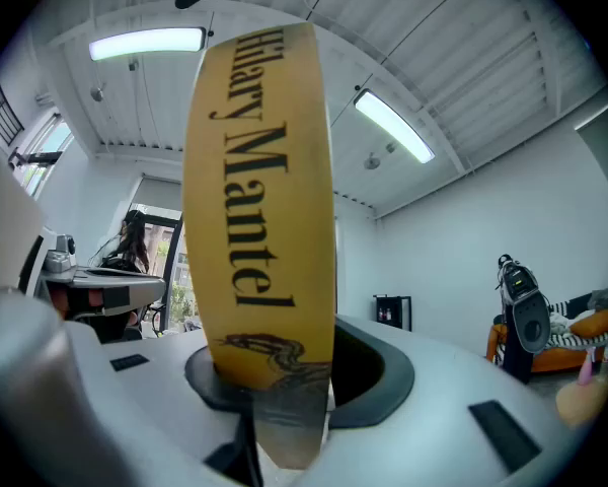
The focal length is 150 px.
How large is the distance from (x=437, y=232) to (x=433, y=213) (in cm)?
36.0

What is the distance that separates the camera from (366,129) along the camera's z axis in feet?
4.931

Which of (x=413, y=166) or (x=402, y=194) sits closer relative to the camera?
(x=413, y=166)

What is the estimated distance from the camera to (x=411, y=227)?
2607mm

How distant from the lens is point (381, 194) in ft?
9.051

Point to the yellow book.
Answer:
[263,184]

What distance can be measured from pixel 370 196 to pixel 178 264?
3.506 m

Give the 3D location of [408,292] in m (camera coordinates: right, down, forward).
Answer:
(1.936, 0.909, 2.447)

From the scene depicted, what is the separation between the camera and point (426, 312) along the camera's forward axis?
2.068m

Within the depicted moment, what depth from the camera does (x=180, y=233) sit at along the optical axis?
1799 mm

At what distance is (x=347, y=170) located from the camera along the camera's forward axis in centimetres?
224.3

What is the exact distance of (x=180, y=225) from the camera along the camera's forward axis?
5.958ft

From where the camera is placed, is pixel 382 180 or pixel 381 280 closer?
pixel 382 180

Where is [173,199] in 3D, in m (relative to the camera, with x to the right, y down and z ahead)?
(-1.984, -0.671, 1.840)

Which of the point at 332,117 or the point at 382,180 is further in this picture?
the point at 382,180

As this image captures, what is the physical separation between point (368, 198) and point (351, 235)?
882 mm

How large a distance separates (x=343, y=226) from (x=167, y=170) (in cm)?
314.4

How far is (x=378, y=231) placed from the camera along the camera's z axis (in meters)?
3.288
